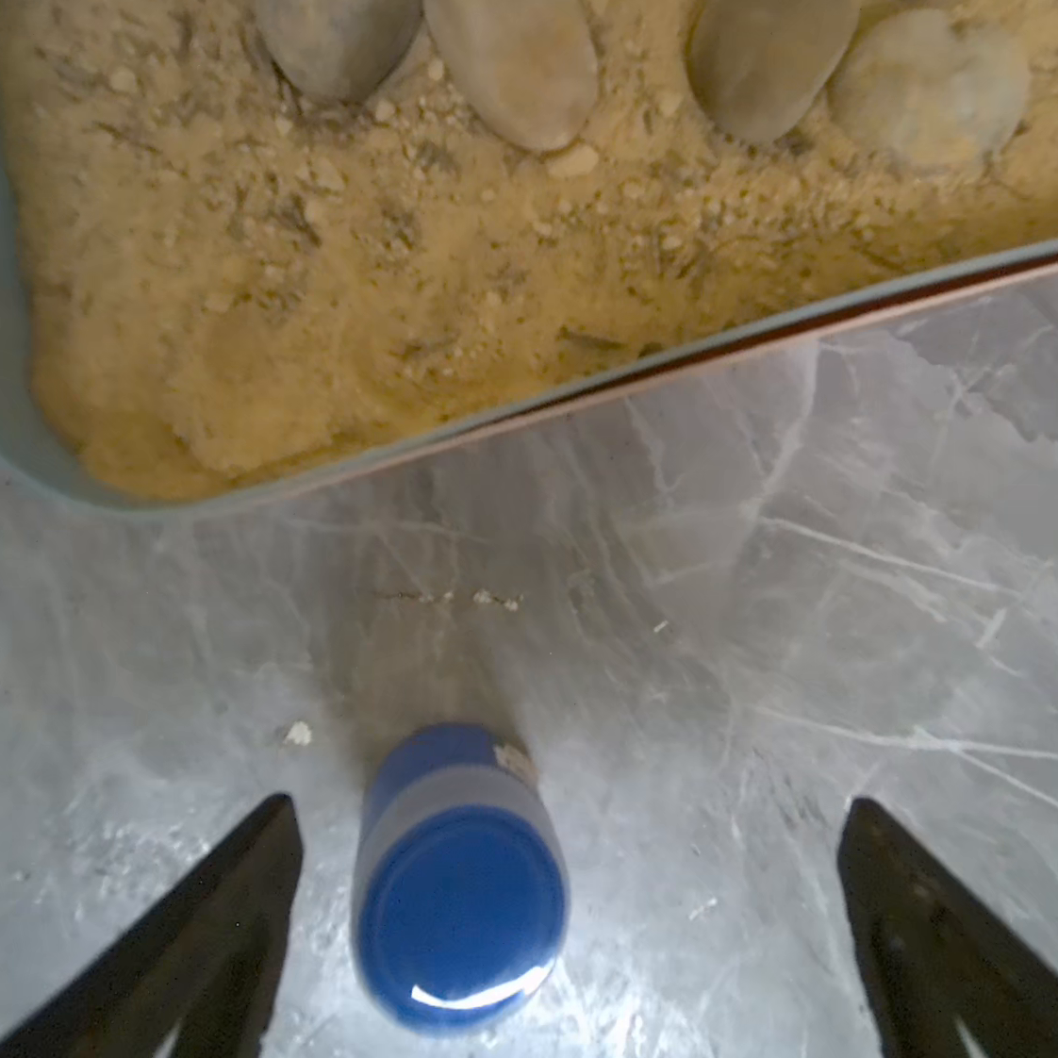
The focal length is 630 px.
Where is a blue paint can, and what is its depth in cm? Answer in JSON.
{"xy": [457, 906], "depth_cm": 9.5}
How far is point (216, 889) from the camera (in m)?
0.077
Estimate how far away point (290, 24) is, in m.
0.092
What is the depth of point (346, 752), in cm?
12.3
